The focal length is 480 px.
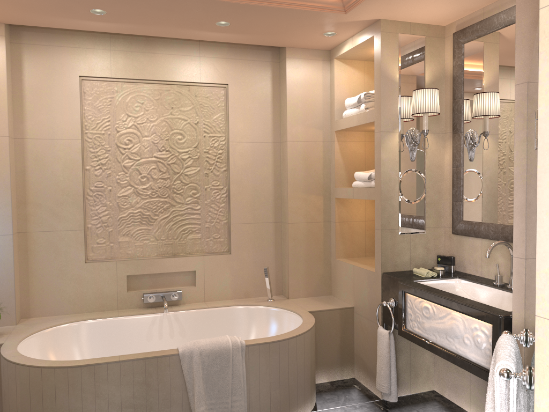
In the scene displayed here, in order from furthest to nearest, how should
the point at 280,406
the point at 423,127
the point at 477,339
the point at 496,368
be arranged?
the point at 423,127 > the point at 280,406 > the point at 477,339 > the point at 496,368

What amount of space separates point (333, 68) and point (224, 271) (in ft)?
5.92

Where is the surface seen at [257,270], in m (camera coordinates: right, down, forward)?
(-0.14, 0.51, 3.81)

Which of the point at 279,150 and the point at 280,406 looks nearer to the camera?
the point at 280,406

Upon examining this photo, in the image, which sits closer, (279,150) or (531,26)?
(531,26)

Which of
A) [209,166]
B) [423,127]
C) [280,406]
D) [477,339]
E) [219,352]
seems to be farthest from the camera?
[209,166]

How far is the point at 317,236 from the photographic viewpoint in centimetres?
381

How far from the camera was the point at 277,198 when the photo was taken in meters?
3.85

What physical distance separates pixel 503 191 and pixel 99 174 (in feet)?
8.78

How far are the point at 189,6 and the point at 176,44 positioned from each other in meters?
0.78

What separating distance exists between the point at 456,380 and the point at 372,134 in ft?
6.24

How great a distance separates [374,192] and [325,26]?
3.81 ft

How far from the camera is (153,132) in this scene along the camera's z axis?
11.6 feet

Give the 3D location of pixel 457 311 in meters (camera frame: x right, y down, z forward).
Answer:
(0.92, 0.53, 2.38)

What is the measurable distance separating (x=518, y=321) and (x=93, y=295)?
9.11 feet

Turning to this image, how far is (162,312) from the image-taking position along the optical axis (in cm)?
344

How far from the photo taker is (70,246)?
3366mm

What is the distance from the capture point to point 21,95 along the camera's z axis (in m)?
3.23

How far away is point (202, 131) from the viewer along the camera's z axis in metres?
3.66

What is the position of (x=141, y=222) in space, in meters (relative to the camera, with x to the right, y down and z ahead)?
(-0.99, 0.12, 3.54)

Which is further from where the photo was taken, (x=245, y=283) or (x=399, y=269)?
(x=245, y=283)

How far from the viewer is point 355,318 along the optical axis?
138 inches

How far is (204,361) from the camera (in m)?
2.58
